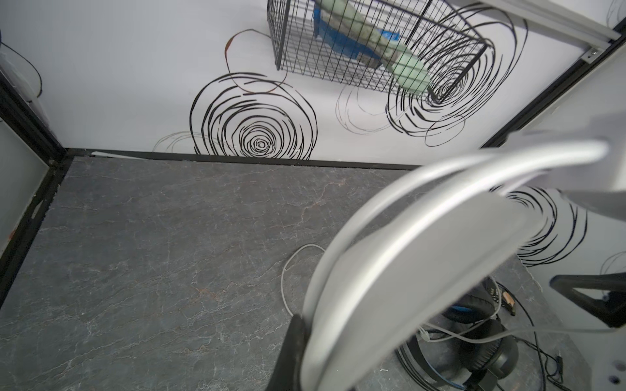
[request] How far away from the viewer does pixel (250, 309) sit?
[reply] 390 mm
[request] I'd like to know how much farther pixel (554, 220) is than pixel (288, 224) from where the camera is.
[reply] 112 mm
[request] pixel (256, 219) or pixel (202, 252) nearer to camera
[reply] pixel (202, 252)
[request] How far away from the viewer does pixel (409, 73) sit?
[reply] 294 mm
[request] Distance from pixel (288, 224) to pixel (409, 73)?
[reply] 349 mm
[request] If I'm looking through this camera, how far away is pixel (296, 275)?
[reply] 443 mm
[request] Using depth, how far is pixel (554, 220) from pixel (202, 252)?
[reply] 915 mm
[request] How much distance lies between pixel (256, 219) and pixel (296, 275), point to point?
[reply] 144 mm
